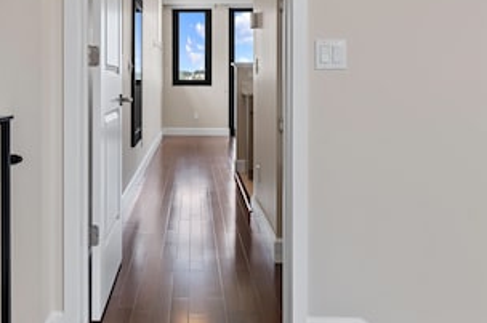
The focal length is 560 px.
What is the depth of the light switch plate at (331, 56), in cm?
213.7
